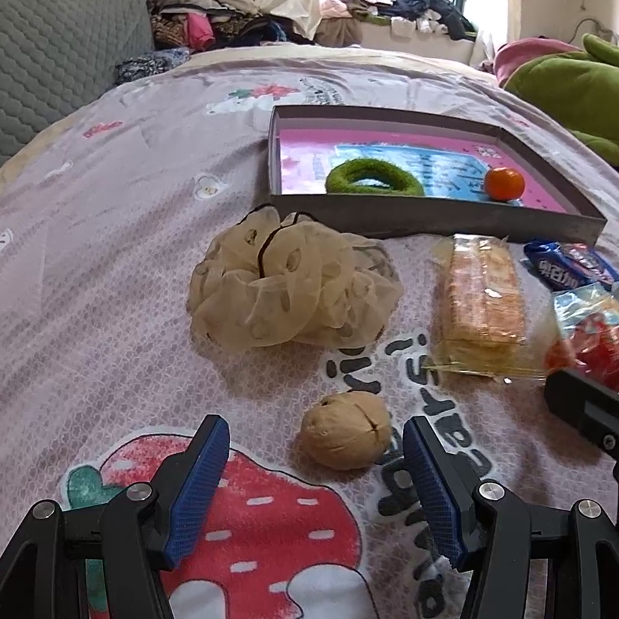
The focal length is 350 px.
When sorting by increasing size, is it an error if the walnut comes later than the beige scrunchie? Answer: yes
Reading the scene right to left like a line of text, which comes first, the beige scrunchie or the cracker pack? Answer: the cracker pack
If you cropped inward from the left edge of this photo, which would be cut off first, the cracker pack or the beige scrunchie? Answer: the beige scrunchie
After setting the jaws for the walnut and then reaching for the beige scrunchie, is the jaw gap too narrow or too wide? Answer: too narrow
